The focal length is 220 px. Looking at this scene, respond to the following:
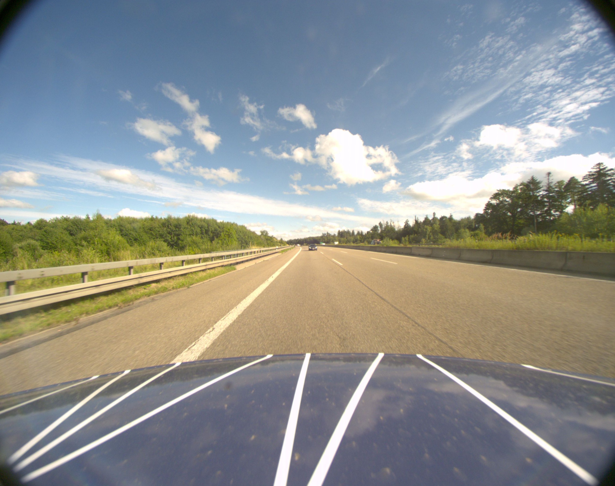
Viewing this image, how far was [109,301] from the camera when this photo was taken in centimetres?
611

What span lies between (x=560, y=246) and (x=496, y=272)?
307 centimetres

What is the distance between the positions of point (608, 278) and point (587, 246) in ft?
5.92

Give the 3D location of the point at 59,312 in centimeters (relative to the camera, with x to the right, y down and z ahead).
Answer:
(-570, 152, 494)

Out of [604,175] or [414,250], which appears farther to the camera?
[604,175]

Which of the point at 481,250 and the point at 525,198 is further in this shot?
the point at 525,198

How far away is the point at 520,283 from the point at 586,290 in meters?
1.42

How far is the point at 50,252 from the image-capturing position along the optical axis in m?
46.4

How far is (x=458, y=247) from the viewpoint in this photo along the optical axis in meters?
16.0

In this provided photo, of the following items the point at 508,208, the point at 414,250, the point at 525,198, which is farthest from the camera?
the point at 508,208

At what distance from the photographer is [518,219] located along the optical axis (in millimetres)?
73606

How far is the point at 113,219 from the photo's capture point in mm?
70449

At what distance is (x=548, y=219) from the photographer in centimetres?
6794

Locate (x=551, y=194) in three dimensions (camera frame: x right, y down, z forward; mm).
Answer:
(76153, -15797, 67761)

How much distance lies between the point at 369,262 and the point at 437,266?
4.82m

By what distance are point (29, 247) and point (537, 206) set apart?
128823 mm

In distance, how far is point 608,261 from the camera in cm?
772

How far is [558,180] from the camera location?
7034 centimetres

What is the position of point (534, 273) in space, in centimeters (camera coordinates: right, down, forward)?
(968, 122, 925)

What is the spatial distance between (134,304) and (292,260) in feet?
52.1

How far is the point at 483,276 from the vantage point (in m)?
8.98

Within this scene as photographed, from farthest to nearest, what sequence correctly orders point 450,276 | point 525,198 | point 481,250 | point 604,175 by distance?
point 525,198
point 604,175
point 481,250
point 450,276

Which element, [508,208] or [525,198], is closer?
[525,198]
